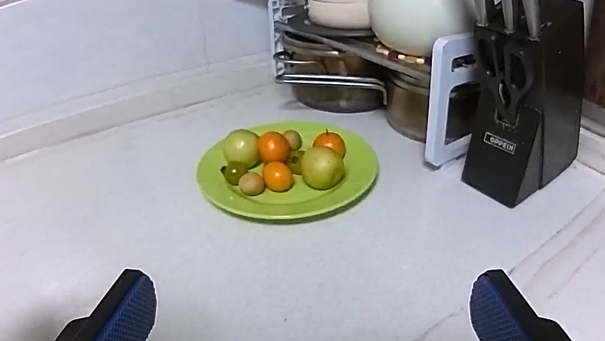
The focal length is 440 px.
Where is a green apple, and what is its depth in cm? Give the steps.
Position in the image: (324, 168)
Edges: (301, 168), (344, 168)
Span in the image = 344 - 301 = 43 px
Actual span: about 4.8 cm
Distance from the camera = focal length * actual span / span in the image = 440 * 4.8 / 43 = 49.1 cm
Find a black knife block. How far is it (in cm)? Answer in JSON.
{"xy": [512, 158], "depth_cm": 44.2}
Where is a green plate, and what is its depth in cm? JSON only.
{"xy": [300, 203], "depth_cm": 47.4}
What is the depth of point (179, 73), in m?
0.732
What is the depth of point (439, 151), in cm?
51.4
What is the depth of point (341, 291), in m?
0.370
